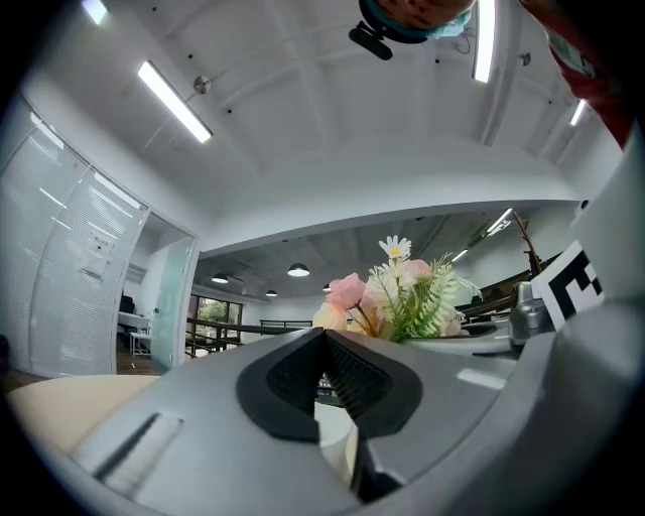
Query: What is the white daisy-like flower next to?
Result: Pink flowers and green leaves
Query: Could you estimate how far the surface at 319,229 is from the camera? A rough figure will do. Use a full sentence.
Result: The z-distance from the camera to the surface at 319,229 is 1.9 m.
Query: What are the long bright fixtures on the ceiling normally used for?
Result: Lighting the room
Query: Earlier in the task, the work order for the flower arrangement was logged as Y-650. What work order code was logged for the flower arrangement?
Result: The work order code was Y-650.
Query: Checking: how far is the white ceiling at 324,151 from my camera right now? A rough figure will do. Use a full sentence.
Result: The photo places the white ceiling at 324,151 at a depth of 2.4 m.
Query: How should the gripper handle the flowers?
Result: Hold them gently by the stems so the petals and leaves aren't crushed.
